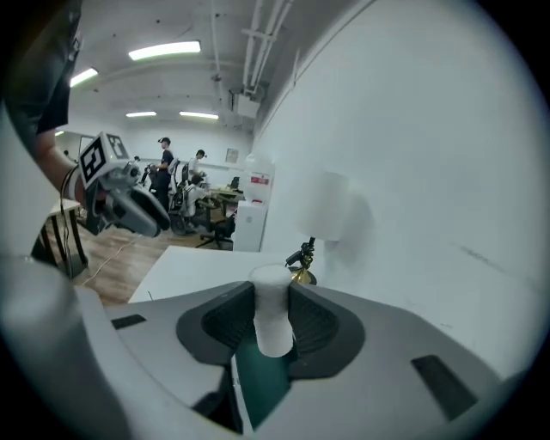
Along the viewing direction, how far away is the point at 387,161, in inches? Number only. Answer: 11
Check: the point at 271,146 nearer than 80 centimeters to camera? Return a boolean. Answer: false
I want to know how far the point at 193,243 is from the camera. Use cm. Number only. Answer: 192
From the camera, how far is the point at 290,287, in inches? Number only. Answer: 4
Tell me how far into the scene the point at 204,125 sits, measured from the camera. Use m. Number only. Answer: 4.42
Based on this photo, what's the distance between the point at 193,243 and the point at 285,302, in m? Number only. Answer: 2.27
